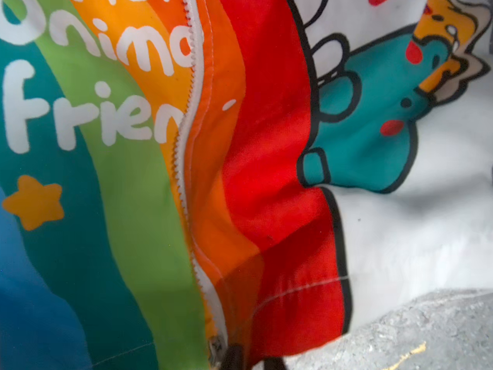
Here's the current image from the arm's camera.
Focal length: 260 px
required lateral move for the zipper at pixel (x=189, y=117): Left
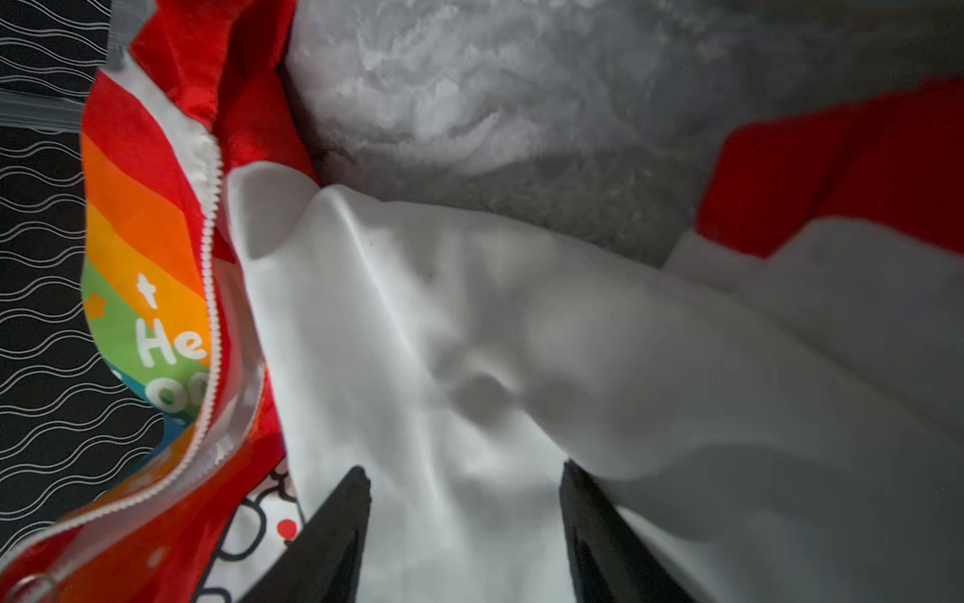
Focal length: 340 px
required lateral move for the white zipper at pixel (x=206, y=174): Left
